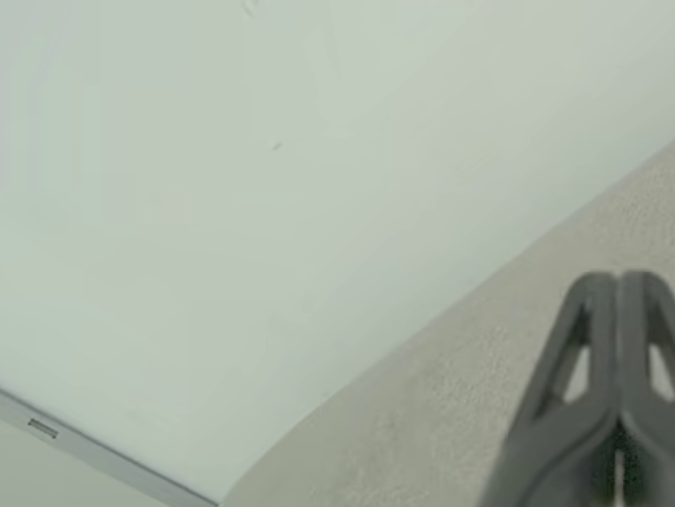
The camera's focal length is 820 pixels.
The point at x=72, y=10 appears at a camera distance of 31 in.
Between the point at x=17, y=344 and the point at x=72, y=10, the distance is 20 in.
Of the two, the point at x=0, y=387 and the point at x=172, y=197, the one nearest the camera is the point at x=172, y=197.
The z-distance from the camera to the point at x=134, y=479 is 50 in.
From the viewpoint of this photo, the point at x=17, y=344 is 45 in away.
From the lens, the point at x=190, y=387 is about 43 in away.
The vector from the point at x=0, y=387 to the point at x=190, y=387 has a length of 11 in.
The distance between the lens and the point at x=29, y=195 is 37 in.
